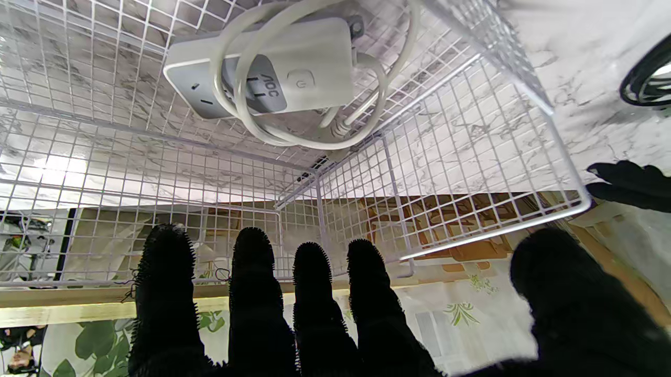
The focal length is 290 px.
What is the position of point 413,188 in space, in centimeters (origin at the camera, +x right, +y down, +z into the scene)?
(16.2, -0.6, 54.4)

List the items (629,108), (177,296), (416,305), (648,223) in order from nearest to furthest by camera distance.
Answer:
(177,296)
(629,108)
(416,305)
(648,223)

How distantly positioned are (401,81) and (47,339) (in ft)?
2.683

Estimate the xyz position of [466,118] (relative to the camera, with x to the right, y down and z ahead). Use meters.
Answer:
(0.167, -0.089, 0.345)

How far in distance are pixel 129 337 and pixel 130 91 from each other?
57.7cm

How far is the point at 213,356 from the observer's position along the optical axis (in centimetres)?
58.9

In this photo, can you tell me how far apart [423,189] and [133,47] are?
1.591 feet

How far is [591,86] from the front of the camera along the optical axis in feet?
1.020

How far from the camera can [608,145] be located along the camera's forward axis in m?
0.451

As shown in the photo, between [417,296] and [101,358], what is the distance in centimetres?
69.3

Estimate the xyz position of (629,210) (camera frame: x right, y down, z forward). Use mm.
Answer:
(1134, 70, 1058)

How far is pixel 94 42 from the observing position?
20.6 cm

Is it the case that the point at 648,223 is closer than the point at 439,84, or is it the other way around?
the point at 439,84

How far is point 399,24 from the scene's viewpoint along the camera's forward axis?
0.219 meters

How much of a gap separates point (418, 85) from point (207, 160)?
27.2 cm

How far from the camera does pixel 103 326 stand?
0.597 meters

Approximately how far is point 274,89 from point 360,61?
0.060 m

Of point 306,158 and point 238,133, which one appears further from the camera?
point 306,158

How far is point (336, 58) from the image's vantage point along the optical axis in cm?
16.1

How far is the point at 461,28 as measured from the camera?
0.362 feet

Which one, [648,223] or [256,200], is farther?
[648,223]

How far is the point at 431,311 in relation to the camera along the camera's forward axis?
68.8 centimetres

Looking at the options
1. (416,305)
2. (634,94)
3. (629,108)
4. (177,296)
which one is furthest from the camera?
(416,305)
